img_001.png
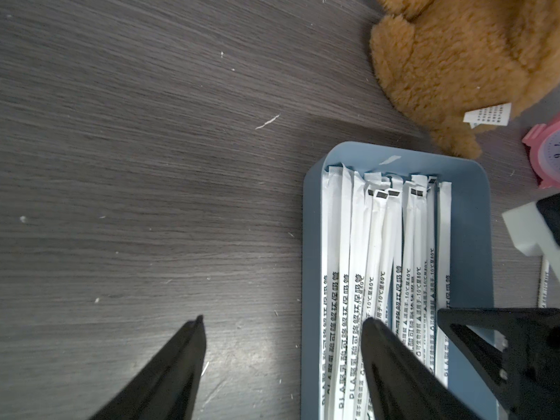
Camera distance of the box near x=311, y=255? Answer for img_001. about 18.0 centimetres
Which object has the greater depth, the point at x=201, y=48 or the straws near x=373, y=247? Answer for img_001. the straws near x=373, y=247
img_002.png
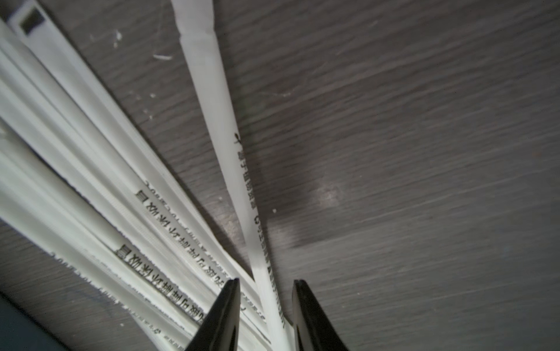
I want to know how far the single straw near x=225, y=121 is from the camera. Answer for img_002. about 8.4 centimetres
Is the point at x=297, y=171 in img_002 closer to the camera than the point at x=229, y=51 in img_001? yep
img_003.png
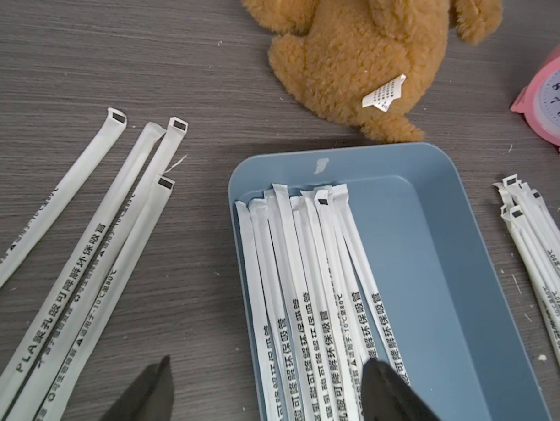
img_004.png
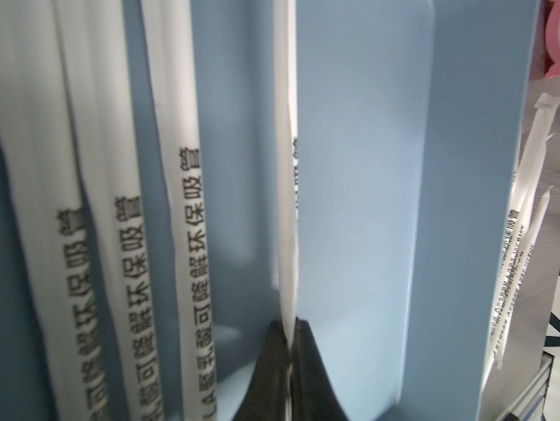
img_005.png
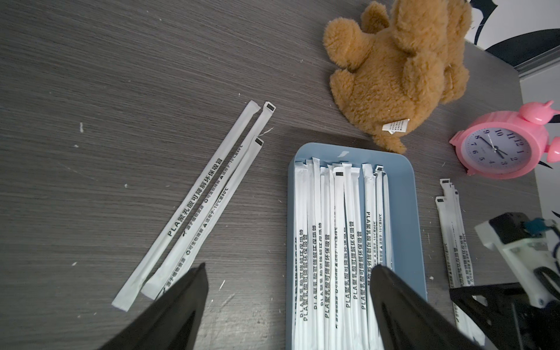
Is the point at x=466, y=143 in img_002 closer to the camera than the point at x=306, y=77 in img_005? yep
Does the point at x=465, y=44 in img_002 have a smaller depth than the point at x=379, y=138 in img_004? yep
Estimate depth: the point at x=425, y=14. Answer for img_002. about 6.9 centimetres
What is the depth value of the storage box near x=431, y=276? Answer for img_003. about 25.8 centimetres
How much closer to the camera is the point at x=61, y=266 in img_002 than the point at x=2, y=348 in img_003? 5.2 centimetres
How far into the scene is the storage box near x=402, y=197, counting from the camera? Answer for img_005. about 28.6 centimetres
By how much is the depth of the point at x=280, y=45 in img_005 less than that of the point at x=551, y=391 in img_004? 15.4 centimetres
